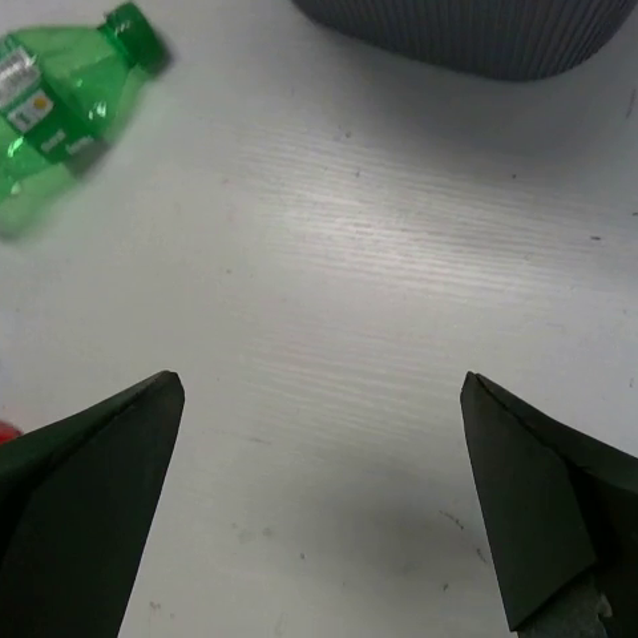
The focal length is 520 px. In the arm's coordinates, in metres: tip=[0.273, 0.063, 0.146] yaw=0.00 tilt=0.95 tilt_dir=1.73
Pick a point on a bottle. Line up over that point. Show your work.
Bottle: pixel (31, 109)
Where the gripper would land: (382, 369)
Offset right in the image ~ -0.178 m
Offset up in the image ~ 0.133 m
Image right, in the arm's axes = (cos(yaw), sin(yaw)) = (cos(0.00), sin(0.00)) = (1.000, 0.000)
Image up, in the arm's axes = (-sin(yaw), cos(yaw)) = (0.000, 1.000)
Move = offset right * image right + offset up * image up = -0.178 * (1.000, 0.000) + 0.133 * (0.000, 1.000) = (-0.178, 0.133) m
New position = tip + move = (0.273, 0.063) + (-0.178, 0.133) = (0.095, 0.196) m
Distance to move = sqrt((-0.178)**2 + 0.133**2) = 0.222 m
Lined up before moving (within 0.02 m)? 0.222 >= 0.02, so no
